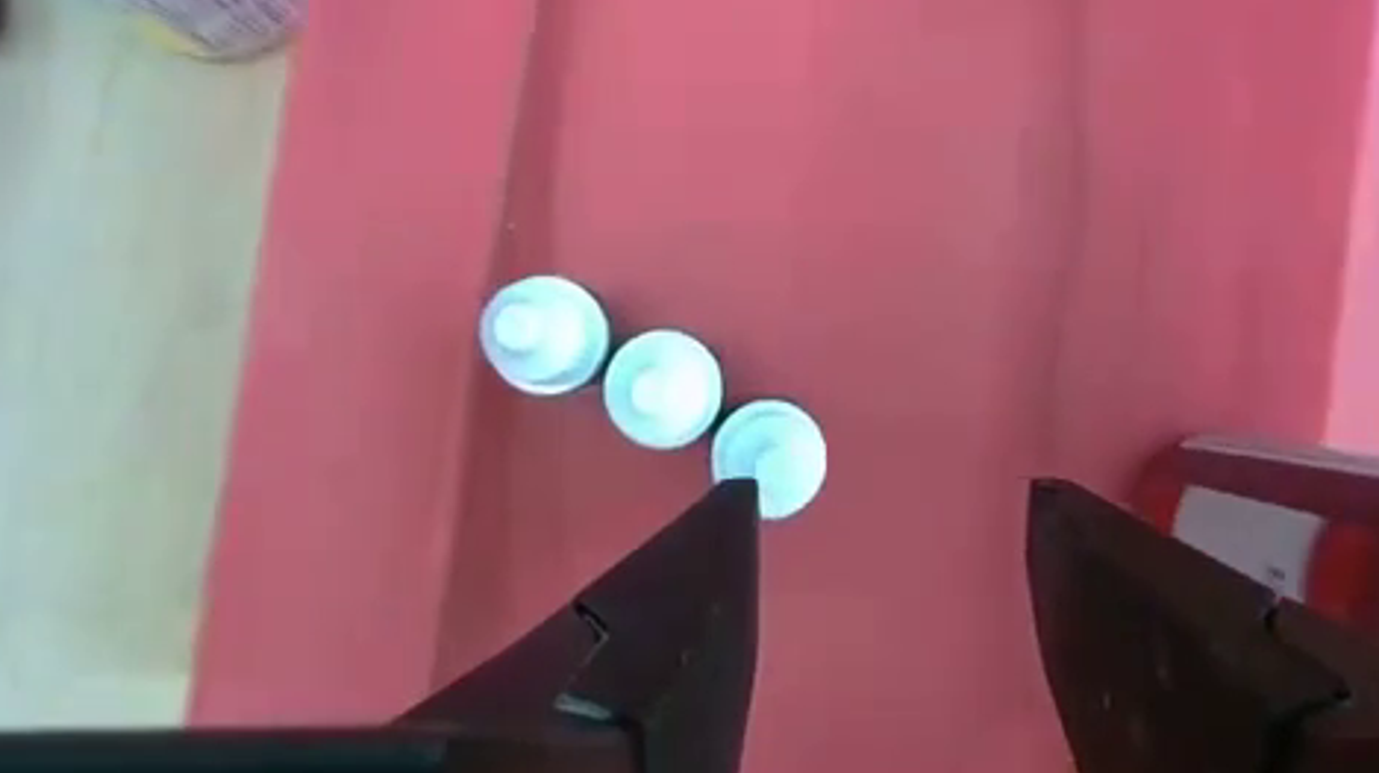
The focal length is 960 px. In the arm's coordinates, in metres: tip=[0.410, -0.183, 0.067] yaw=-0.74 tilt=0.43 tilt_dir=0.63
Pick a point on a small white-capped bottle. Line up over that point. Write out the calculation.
Small white-capped bottle: pixel (542, 318)
Going straight down, the gripper lands at: (842, 495)
Error right in the image ≈ -0.046 m
Error up in the image ≈ 0.027 m
Image right, in the arm's axes = (cos(yaw), sin(yaw)) = (cos(-0.74), sin(-0.74)) = (0.738, -0.674)
Image up, in the arm's axes = (-sin(yaw), cos(yaw)) = (0.674, 0.738)
Move = error right × image right + error up × image up = -0.046 × (0.738, -0.674) + 0.027 × (0.674, 0.738) = (-0.016, 0.051) m
New position = tip + move = (0.410, -0.183) + (-0.016, 0.051) = (0.394, -0.132) m
Distance to move = √((-0.016)² + 0.051²) = 0.053 m
Already lined up (within 0.02 m)? 0.053 ≥ 0.02, so no
